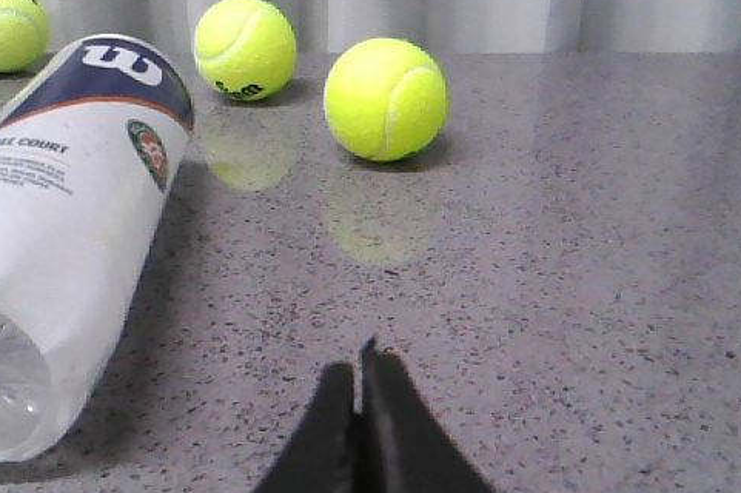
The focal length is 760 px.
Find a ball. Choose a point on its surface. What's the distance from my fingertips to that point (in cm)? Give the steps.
Where the fingertips would meet: pixel (369, 415), depth ~ 11.7 cm
Ball: pixel (242, 36), depth ~ 48.6 cm
Ahead = object depth - fingertip depth = 48.6 - 11.7 = 36.9 cm
Right of the fingertips ~ -7.1 cm
Down from the fingertips ~ -14.1 cm
Straight-line distance = sqrt(ahead**2 + right**2 + down**2) = sqrt(36.9**2 + (-7.1)**2 + (-14.1)**2) = 40.1 cm
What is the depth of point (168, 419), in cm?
23.3
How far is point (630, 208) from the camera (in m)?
0.378
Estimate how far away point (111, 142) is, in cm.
26.7
